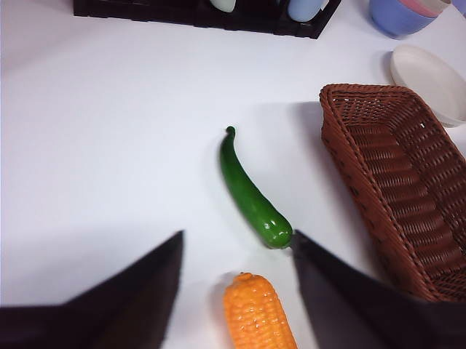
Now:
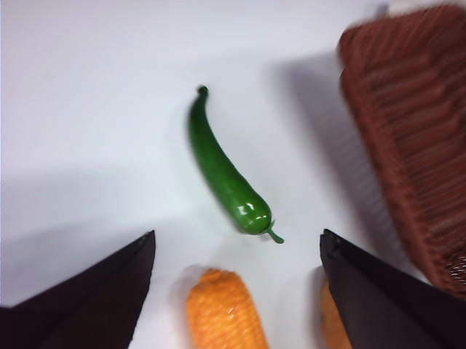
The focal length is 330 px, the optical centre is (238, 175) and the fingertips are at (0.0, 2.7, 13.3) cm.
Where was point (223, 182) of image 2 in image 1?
[250, 203]
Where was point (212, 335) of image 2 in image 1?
[246, 323]
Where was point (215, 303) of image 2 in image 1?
[247, 297]
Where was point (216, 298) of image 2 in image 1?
[247, 292]
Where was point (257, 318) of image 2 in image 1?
[283, 313]
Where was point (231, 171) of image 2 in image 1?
[256, 194]
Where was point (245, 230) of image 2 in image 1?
[270, 244]
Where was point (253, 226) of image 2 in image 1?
[277, 240]
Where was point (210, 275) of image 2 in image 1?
[241, 276]
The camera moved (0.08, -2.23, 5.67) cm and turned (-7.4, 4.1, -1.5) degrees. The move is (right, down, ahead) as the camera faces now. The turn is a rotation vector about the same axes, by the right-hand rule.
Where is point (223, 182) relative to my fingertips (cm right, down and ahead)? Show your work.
Same point in image 1: (250, 203)
Lens distortion: small
Without the rotation = (250, 203) rotated by (7.4, -4.1, 1.5) degrees = (226, 160)
Disparity in y = 160 − 182 = -22 px
Pixels from centre = 160 − 175 = -15 px
Depth = (focal length × move down − pixels from centre × move ahead) / disparity = (330 × (-2.23) − (-15) × 5.67) / (-22) = (-735.9 − (-85.05)) / (-22) = -650.85 / (-22) = 29.6 cm
Right of the camera = (x − centre x) × depth / focal length = (223 − 238) × 29.6 / 330 = -1.3 cm
Down from the camera = (y − centre y) × depth / focal length = (182 − 175) × 29.6 / 330 = 0.6 cm
From the fingertips = (right, down, depth) − fingertips = (-1.3, 0.6, 29.6) − (0.0, 2.7, 13.3) = (-1.3, -2.1, 16.3) cm
Between the fingers? no
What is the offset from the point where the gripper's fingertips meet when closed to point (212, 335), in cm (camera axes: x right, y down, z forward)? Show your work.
Same point in image 1: (246, 323)
Lens distortion: small
Without the rotation = (246, 323) rotated by (7.4, -4.1, 1.5) degrees = (219, 274)
Disparity in y = 274 − 335 = -61 px
Pixels from centre = 274 − 175 = 99 px
Depth = (focal length × move down − pixels from centre × move ahead) / disparity = (330 × (-2.23) − 99 × 5.67) / (-61) = (-735.9 − 561.33) / (-61) = -1297.23 / (-61) = 21.3 cm
Right of the camera = (x − centre x) × depth / focal length = (212 − 238) × 21.3 / 330 = -1.7 cm
Down from the camera = (y − centre y) × depth / focal length = (335 − 175) × 21.3 / 330 = 10.3 cm
From the fingertips = (right, down, depth) − fingertips = (-1.7, 10.3, 21.3) − (0.0, 2.7, 13.3) = (-1.7, 7.6, 8.0) cm
Between the fingers? no
